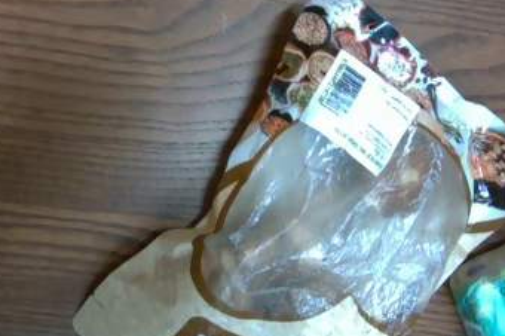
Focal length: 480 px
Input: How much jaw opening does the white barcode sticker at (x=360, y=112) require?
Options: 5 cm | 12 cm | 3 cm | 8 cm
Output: 5 cm
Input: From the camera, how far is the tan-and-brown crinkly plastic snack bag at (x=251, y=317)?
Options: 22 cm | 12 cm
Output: 22 cm
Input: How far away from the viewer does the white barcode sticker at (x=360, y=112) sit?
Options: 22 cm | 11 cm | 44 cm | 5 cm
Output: 22 cm
